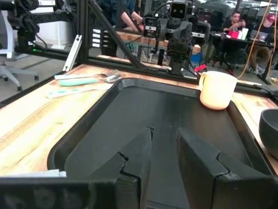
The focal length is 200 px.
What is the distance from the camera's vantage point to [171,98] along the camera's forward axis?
1.899 feet

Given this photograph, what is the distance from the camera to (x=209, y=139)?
415mm

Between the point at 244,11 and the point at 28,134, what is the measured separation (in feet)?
13.27

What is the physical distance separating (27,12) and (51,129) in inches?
20.25

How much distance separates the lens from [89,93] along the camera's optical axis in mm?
545

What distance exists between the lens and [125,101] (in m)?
0.53

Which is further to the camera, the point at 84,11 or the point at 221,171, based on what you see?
the point at 84,11

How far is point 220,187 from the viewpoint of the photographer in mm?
55

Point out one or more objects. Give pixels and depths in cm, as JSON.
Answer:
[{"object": "tray", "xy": [156, 118], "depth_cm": 47.0}]

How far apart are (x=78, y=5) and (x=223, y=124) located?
2.046 feet

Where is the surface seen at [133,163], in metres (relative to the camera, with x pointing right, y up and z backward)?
(-0.002, -0.020, -0.067)

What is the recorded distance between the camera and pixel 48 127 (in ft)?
1.30

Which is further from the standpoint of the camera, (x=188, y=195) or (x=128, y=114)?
(x=128, y=114)

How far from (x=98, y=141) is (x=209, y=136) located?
23.7cm

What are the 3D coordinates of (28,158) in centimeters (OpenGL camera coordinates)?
(-17.8, -8.8, -32.4)

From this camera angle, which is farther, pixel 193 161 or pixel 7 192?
pixel 193 161

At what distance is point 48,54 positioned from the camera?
0.80 metres

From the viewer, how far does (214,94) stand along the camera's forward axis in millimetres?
526
